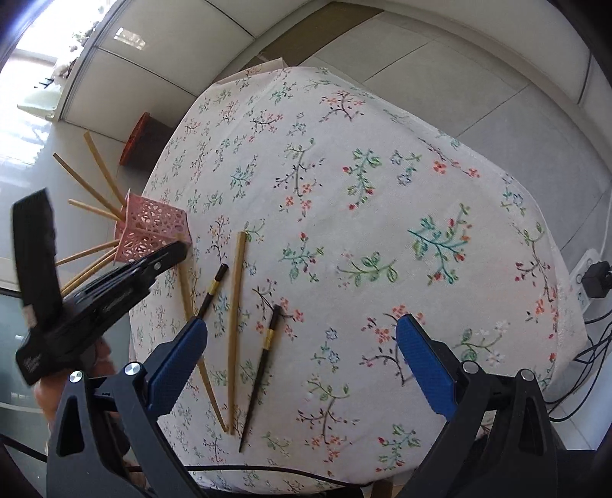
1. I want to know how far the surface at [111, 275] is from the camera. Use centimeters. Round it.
17 centimeters
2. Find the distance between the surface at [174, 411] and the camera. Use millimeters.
293 millimeters
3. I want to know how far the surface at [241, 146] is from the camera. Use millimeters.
278 millimeters
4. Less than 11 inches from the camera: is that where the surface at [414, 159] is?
yes
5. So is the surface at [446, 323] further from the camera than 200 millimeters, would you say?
no
